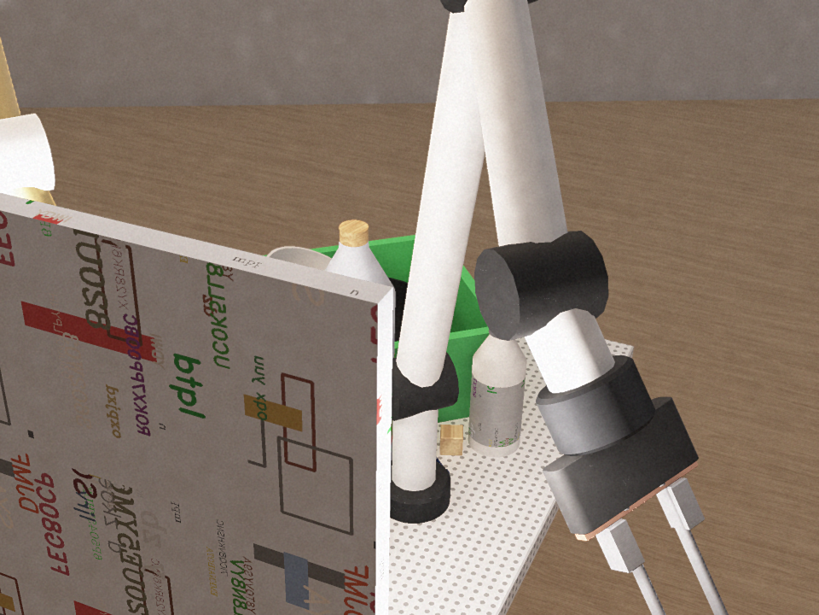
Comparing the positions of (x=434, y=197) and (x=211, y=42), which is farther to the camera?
(x=211, y=42)

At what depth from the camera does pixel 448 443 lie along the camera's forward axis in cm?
138.9

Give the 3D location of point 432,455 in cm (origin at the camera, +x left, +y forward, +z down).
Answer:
(-2.5, 127.7, 16.0)

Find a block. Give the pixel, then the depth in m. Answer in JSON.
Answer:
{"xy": [451, 440], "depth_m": 1.386}

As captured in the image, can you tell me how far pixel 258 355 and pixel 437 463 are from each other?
25.57 inches

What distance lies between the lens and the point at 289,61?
14.492 ft

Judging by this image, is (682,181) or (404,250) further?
(682,181)

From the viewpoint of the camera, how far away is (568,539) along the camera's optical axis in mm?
2481

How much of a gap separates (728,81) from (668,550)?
2.65m

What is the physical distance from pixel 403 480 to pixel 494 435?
0.484ft

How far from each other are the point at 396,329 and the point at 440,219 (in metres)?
0.53

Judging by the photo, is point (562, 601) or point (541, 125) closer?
point (541, 125)

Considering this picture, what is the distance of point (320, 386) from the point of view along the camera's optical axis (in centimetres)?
70.1

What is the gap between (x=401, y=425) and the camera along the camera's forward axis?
1.25 m

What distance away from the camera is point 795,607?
7.635ft

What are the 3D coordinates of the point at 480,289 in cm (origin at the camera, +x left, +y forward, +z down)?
(-4.9, 81.5, -1.2)

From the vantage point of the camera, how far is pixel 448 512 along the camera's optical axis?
4.305 feet

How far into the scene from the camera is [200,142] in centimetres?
418.9
